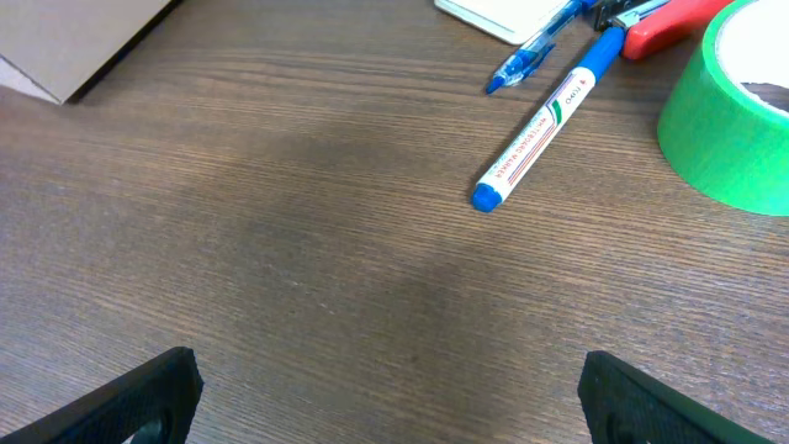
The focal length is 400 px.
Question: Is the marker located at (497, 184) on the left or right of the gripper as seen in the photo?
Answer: right

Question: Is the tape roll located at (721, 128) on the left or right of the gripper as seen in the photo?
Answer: right

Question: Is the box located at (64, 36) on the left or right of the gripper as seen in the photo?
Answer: left

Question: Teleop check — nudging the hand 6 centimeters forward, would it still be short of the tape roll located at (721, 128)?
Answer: Yes.

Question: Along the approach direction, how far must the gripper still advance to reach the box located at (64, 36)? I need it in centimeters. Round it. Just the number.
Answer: 25

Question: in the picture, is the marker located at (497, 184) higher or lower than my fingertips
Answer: Higher.

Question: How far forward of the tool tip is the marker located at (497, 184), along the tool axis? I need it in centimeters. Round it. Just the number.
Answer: 11

